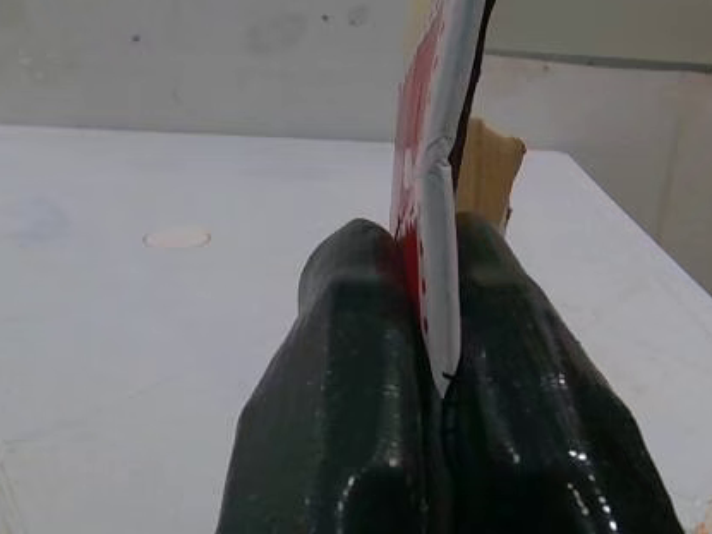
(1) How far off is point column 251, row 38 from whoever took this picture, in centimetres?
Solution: It's about 85.3 centimetres away.
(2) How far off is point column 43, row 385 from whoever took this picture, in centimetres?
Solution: It's about 32.6 centimetres away.
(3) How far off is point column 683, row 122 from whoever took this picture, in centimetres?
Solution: It's about 85.6 centimetres away.
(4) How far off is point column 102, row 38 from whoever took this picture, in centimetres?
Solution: It's about 85.6 centimetres away.
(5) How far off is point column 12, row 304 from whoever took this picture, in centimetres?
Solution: It's about 40.0 centimetres away.
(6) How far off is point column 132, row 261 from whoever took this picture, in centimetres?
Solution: It's about 47.0 centimetres away.
